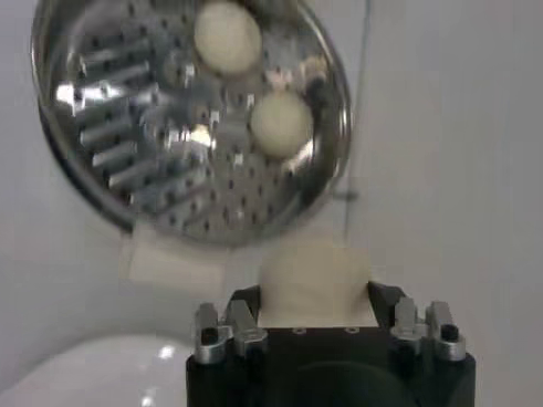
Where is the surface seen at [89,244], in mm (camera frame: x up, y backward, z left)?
(-52, -470, 226)

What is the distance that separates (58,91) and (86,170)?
82 mm

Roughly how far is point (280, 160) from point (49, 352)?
13.65 inches

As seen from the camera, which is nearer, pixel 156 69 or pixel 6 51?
pixel 156 69

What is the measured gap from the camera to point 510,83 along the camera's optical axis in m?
0.443

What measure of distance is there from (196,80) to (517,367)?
1.521ft

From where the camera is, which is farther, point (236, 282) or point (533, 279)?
point (236, 282)

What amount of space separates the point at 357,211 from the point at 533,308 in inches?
12.98

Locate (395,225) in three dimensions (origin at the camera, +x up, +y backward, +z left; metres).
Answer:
(-0.035, -0.570, -0.199)

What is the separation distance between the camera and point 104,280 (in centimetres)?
47.0

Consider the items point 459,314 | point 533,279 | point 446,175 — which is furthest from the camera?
point 446,175

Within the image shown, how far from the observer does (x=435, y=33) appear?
58.2 cm

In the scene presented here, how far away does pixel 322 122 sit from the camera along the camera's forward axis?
0.436 meters

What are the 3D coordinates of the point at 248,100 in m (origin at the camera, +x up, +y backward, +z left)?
(0.121, -0.433, 0.026)

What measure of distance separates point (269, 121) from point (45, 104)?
0.216 meters

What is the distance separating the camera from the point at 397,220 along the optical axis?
568 mm

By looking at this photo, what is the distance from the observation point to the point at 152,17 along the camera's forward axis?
1.311 ft

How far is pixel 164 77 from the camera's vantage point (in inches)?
15.57

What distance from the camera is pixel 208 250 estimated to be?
1.084 feet

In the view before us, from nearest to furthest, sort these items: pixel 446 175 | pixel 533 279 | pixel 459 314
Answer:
pixel 533 279 < pixel 459 314 < pixel 446 175

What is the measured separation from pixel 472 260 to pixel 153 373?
429 millimetres

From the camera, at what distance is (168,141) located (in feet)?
1.269

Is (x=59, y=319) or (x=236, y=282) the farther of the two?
(x=236, y=282)
